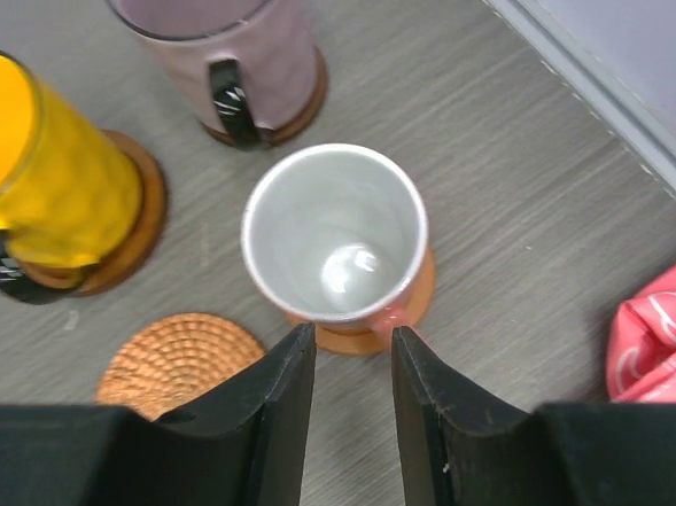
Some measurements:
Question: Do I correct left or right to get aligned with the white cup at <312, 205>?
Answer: left

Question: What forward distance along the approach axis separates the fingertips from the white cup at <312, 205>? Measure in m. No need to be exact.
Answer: around 0.07 m

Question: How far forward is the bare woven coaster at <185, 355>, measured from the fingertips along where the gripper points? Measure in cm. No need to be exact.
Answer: around 5 cm

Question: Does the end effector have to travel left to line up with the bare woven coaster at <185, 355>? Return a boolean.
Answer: true

